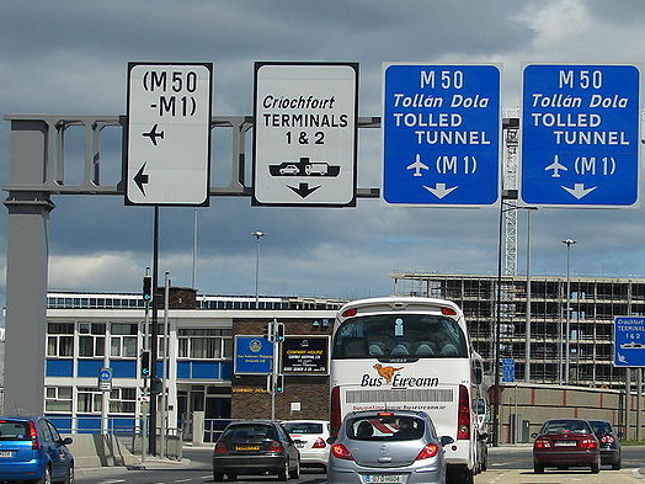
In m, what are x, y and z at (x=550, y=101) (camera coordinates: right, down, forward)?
(4.66, -2.87, 27.79)

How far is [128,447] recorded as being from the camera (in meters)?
56.6

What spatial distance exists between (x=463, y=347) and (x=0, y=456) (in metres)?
9.42

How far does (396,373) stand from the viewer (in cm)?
2785

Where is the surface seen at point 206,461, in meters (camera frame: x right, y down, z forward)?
(-4.94, 9.31, 58.43)

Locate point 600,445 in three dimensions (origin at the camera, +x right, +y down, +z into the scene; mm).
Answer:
(8770, 6421, 42947)

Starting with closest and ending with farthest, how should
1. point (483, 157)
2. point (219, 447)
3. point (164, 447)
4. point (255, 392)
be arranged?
1. point (483, 157)
2. point (219, 447)
3. point (164, 447)
4. point (255, 392)

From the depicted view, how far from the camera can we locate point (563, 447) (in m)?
39.9

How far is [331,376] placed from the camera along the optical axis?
93.3 feet

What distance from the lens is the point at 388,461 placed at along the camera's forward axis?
21.6 metres

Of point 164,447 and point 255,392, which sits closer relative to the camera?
point 164,447

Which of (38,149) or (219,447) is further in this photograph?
(219,447)

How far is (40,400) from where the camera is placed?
31.9 metres

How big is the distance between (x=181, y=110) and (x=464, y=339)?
766cm

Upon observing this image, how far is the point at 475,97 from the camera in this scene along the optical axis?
2791cm

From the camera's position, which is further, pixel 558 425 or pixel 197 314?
pixel 197 314

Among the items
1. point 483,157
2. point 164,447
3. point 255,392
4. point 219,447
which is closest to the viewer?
point 483,157

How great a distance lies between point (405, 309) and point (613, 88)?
624cm

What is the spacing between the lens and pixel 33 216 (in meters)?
30.7

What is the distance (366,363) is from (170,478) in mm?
11954

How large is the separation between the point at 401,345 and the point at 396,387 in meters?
0.87

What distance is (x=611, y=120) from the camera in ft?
90.5

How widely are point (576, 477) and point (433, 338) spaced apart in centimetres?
1209
